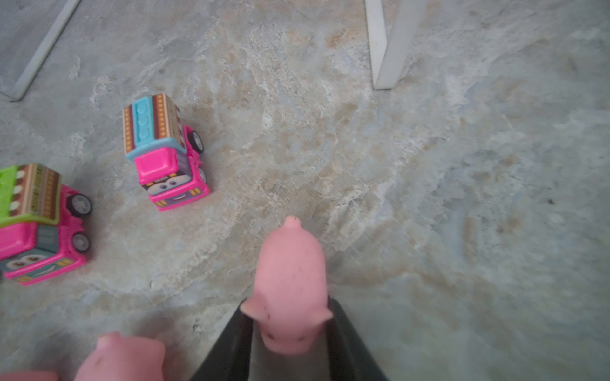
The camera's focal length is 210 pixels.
How far away does the spot at 209,303 sit from the point where this was shot in mm? Return JSON.
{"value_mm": 106}
What's the depth of the spot at 49,71 in this frame in mm? Return JSON.
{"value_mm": 183}
How much larger is the depth of the spot at 209,42 than that of the spot at 435,93 in mm? Return JSON.
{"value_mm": 39}
Which is at a greater distance from the camera, the spot at 46,156 or the spot at 260,188? Return JSON.
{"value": "spot at 46,156"}
Estimate how far the spot at 260,188 lies from the spot at 435,93 in the physical scene. Give it in mm. Return JSON.
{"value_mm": 123}
